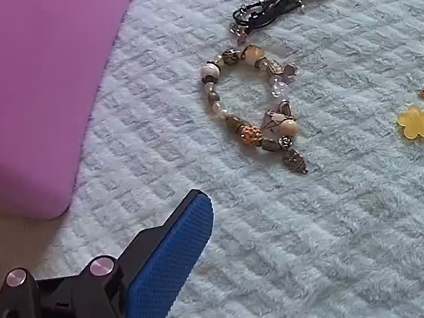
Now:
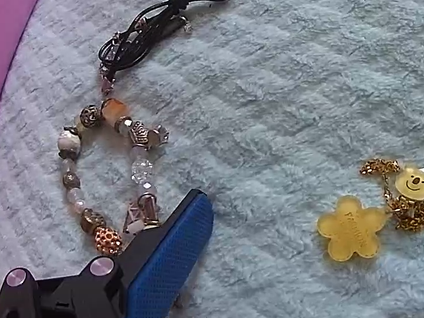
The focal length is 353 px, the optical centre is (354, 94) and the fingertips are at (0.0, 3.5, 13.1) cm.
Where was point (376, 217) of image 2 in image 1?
out of view
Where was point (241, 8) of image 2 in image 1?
[338, 1]
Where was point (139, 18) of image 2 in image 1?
out of view
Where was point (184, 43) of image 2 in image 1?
[300, 18]
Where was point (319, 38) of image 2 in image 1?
[392, 24]
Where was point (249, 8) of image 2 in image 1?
[345, 2]
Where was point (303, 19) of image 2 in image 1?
[381, 12]
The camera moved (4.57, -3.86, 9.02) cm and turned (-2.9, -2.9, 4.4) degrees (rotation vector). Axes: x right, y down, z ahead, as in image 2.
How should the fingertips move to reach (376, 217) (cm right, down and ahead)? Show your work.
Same point in image 1: out of view, so can't triangulate
Estimated depth: about 10.4 cm
Right of the camera: about 0.7 cm
Down from the camera: about 3.8 cm
Offset = (right, down, depth) - fingertips = (0.7, 3.8, 10.4) - (0.0, 3.5, 13.1) = (0.7, 0.3, -2.7) cm
Between the fingers? maybe
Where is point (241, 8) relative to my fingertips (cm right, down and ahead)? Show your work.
Same point in image 1: (338, 1)
Lens distortion: small
With the camera's turn undone = (338, 1) rotated by (2.9, 2.9, -4.4) degrees = (348, -17)
Parallax in x = 348 - 241 = 107 px
Pixels from centre = 348 - 354 = -6 px
Depth = (focal length * move right - pixels from centre * move ahead) / parallax = (353 * 4.57 - (-6) * 9.02) / 107 = (1613.21 - (-54.12)) / 107 = 1667.33 / 107 = 15.6 cm
Right of the camera: about -5.3 cm
Down from the camera: about -4.0 cm
Offset = (right, down, depth) - fingertips = (-5.3, -4.0, 15.6) - (0.0, 3.5, 13.1) = (-5.3, -7.5, 2.5) cm
Between the fingers? no
